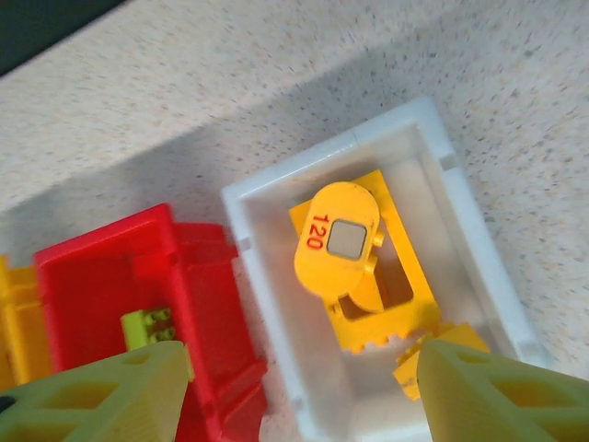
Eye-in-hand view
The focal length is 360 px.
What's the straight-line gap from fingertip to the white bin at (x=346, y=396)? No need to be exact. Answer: roughly 17 cm
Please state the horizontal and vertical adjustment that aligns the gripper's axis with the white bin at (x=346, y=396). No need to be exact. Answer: right by 3 cm; down by 14 cm
